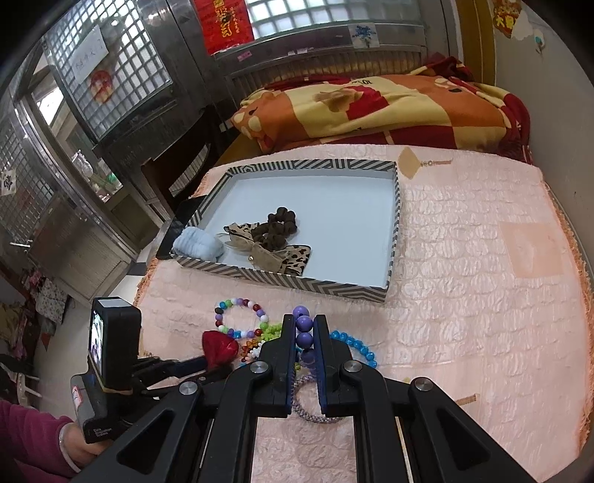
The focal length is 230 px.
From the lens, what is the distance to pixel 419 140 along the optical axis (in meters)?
0.348

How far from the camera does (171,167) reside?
0.494m

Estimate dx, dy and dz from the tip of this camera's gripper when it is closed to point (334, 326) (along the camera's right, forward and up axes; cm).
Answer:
(3.7, 11.2, -3.2)

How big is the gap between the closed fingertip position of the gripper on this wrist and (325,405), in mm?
66

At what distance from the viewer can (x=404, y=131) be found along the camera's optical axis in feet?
1.153

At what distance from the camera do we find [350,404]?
0.064 metres

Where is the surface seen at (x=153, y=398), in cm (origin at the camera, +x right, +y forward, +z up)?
(-12.0, 13.5, -11.1)

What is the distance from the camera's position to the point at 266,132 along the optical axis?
0.410 meters

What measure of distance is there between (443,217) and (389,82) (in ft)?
1.217

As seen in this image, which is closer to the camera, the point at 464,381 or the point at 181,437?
the point at 181,437

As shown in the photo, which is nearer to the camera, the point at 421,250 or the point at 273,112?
the point at 421,250

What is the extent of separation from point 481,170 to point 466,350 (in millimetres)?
324

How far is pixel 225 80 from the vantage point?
0.541 meters

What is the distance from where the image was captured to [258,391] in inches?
2.74

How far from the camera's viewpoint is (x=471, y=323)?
0.642 feet

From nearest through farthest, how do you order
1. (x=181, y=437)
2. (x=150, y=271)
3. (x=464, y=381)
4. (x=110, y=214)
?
(x=181, y=437) → (x=464, y=381) → (x=150, y=271) → (x=110, y=214)

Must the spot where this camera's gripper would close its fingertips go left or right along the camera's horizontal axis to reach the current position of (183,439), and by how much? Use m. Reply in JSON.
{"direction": "left", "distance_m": 0.032}

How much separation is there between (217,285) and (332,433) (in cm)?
24.3

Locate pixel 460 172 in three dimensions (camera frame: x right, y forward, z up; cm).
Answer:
(28.6, 30.9, 16.2)

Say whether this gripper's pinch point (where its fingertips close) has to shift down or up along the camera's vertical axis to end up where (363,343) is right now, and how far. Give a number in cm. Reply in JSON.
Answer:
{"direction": "down", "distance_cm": 4.6}

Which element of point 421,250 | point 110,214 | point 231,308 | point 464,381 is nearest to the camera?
point 464,381

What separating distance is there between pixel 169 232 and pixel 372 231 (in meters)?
0.384

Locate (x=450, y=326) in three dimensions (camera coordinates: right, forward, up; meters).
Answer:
(0.164, 0.203, -0.069)

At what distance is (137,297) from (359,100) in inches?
22.21

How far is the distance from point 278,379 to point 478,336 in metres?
0.236

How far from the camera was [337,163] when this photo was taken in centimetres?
35.4

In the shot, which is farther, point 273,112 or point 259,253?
point 273,112
